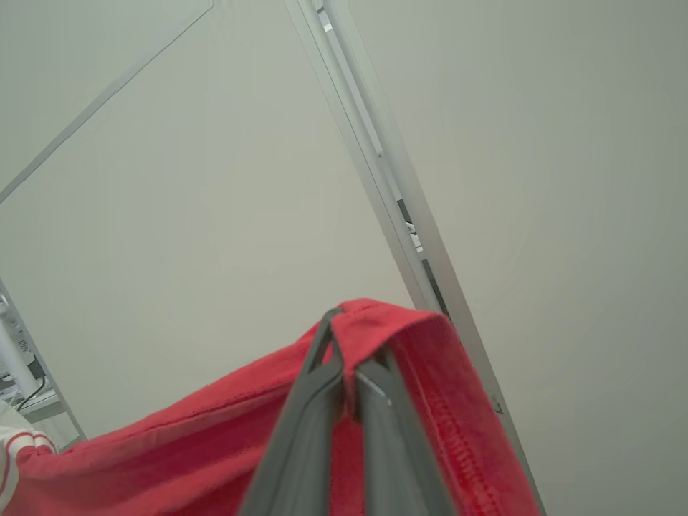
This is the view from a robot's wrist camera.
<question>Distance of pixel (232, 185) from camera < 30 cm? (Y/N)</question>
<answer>N.</answer>
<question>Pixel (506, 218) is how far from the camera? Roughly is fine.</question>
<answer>47 cm.</answer>
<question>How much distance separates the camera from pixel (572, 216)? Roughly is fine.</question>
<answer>44 cm.</answer>
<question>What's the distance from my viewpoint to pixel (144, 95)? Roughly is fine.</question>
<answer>64 cm.</answer>
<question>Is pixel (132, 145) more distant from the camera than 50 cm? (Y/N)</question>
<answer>Y.</answer>
